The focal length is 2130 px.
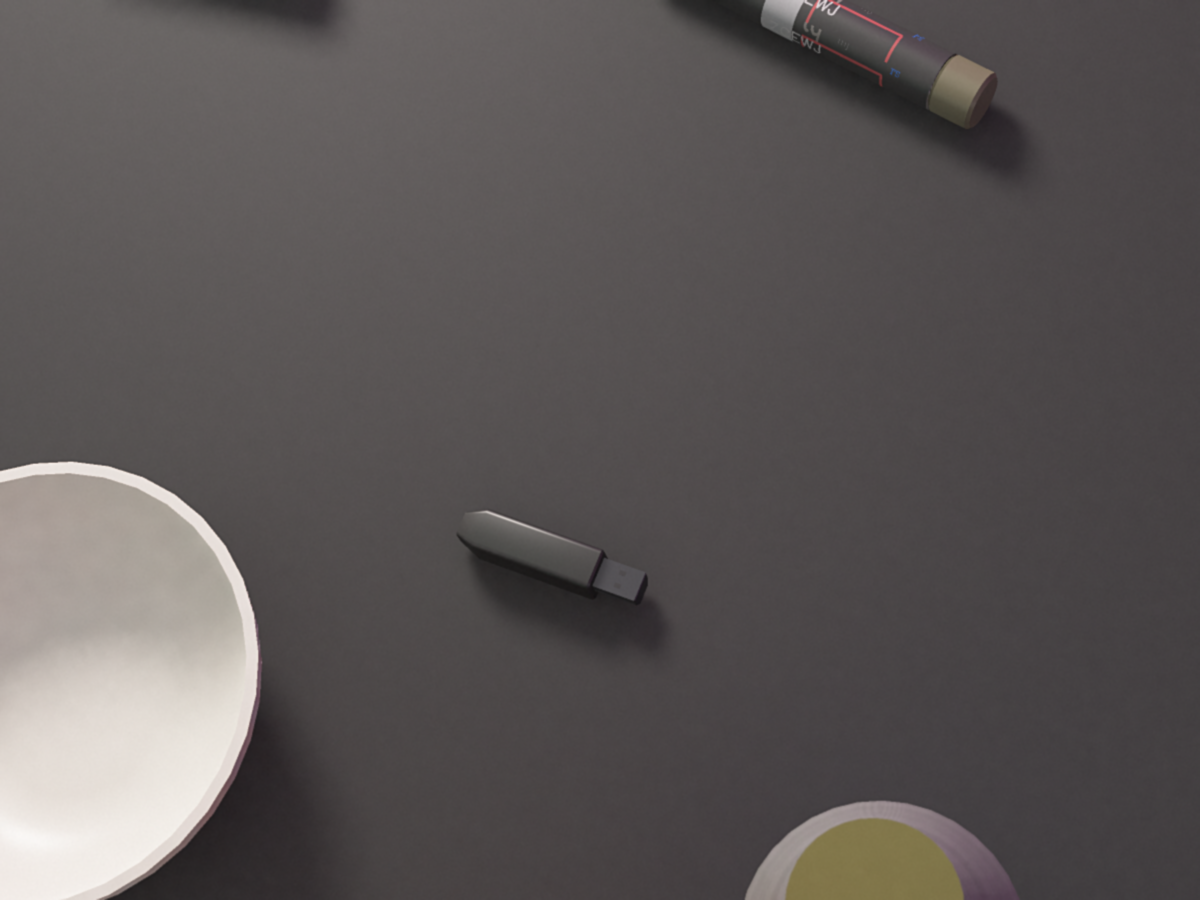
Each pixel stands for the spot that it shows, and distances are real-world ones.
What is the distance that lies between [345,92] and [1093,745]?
0.280 m

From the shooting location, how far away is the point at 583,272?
0.587 meters

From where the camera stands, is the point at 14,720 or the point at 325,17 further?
the point at 325,17

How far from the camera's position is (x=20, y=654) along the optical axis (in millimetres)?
569

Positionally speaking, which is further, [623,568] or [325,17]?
[325,17]

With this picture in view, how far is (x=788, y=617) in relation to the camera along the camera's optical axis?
54.5 cm

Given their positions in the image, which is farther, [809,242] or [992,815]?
[809,242]

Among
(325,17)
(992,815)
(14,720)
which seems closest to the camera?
(992,815)

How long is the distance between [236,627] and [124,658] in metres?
0.039

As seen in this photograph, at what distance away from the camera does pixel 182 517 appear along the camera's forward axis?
0.541m

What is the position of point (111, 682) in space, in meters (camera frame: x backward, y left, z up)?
(-0.562, 0.129, -0.061)

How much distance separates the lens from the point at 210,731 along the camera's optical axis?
54.9 centimetres

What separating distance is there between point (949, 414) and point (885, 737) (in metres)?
0.087

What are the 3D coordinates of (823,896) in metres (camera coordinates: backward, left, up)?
(-0.360, -0.038, -0.075)

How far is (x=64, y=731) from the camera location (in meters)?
0.559

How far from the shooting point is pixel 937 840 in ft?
1.290

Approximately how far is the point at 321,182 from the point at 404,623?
0.135 metres

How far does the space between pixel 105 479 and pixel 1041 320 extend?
0.812 feet

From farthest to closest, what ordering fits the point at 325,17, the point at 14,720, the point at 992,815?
1. the point at 325,17
2. the point at 14,720
3. the point at 992,815

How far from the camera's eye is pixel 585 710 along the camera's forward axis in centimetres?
54.4

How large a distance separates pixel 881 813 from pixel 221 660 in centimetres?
21.3

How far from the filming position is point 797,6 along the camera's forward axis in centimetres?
58.8

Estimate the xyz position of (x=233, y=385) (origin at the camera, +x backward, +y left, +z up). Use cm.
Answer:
(-59.2, 10.2, 1.8)
